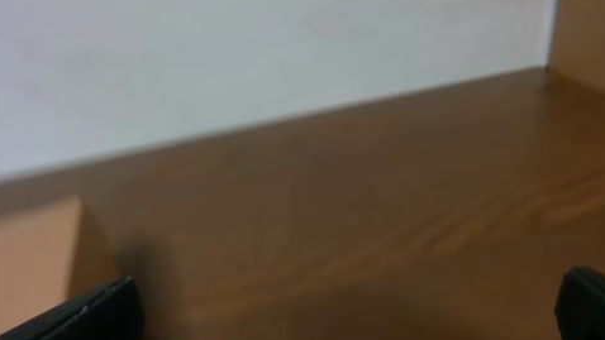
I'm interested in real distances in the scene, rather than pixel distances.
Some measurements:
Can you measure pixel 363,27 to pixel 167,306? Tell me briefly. 18.0 in or so.
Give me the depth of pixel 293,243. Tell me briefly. It's roughly 15.7 in from the lens.
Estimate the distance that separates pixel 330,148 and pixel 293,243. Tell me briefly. Roughly 7.3 in in a straight line.
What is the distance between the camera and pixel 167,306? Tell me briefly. Roughly 14.0 in.
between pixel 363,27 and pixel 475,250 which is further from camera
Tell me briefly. My answer is pixel 363,27.
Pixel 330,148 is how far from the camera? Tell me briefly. 21.6 in or so.
